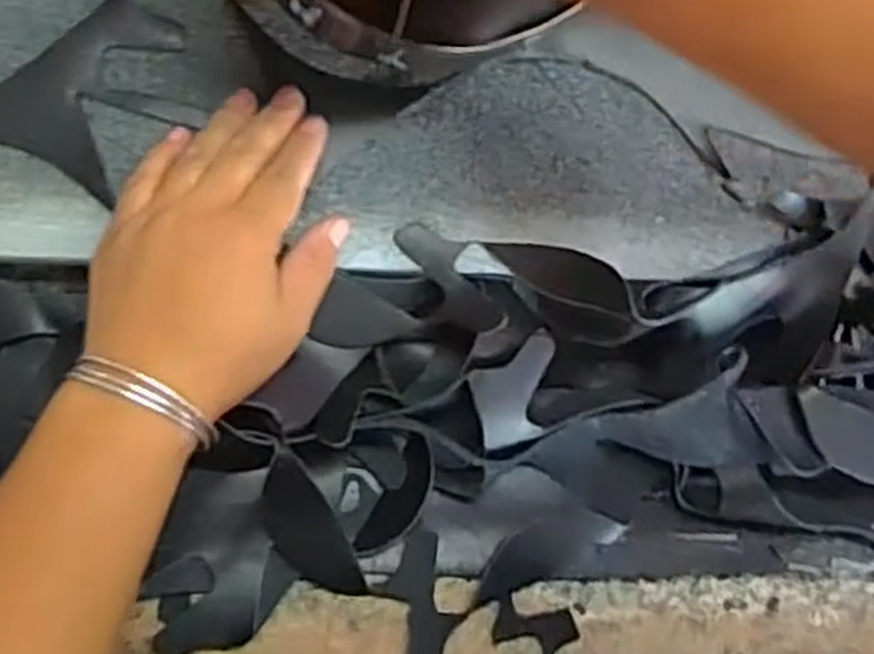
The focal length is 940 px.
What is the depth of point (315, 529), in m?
0.431
